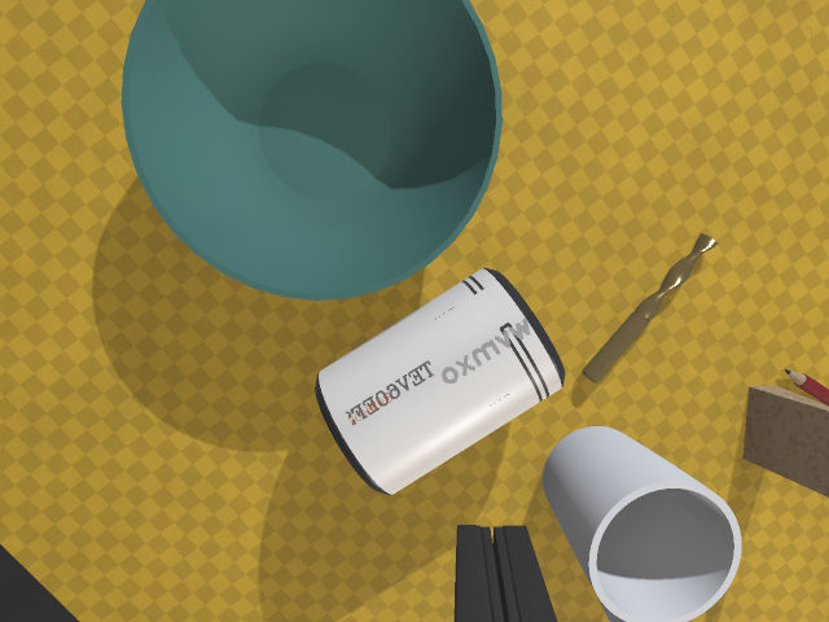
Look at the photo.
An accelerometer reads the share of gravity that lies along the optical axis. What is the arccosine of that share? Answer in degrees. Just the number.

10

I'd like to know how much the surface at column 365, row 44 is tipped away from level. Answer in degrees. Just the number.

35

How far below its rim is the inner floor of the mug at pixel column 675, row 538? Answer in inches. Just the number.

3.3

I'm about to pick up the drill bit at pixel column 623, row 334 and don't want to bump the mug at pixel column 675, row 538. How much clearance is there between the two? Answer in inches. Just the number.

1.1

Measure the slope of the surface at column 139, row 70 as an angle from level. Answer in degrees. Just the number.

69

